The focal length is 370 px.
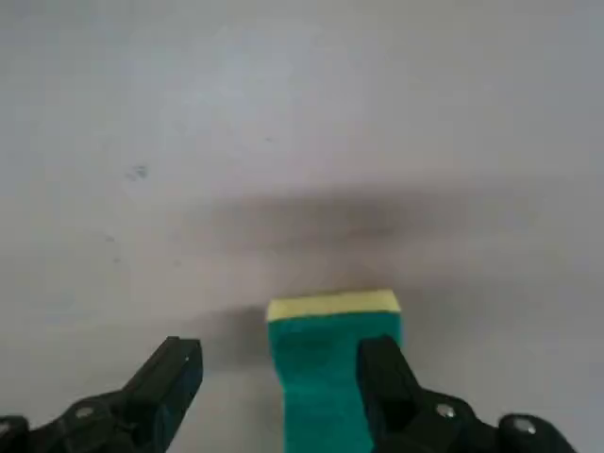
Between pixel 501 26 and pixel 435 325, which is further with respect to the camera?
pixel 435 325

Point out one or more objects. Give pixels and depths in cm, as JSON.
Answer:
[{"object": "little green-and-yellow sponge block", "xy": [332, 362], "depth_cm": 18.6}]

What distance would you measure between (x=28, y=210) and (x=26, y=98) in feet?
0.197

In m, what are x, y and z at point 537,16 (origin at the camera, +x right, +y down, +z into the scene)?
(0.116, -0.107, 0.181)

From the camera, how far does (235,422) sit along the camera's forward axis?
22.6cm

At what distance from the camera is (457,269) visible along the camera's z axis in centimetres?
20.6

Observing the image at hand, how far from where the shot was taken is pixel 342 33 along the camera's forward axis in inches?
7.21

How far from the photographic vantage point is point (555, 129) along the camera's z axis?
19.1 centimetres

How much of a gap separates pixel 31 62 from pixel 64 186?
0.064 m

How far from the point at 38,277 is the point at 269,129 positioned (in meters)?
0.158

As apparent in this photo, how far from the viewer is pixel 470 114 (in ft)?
0.624

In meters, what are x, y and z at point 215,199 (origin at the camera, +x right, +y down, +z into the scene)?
(-0.049, -0.017, 0.199)

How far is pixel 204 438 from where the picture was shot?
0.747ft

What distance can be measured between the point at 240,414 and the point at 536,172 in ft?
0.729

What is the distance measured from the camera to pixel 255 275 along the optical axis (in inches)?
8.17

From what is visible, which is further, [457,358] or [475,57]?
[457,358]

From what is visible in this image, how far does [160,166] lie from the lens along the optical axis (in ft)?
0.644
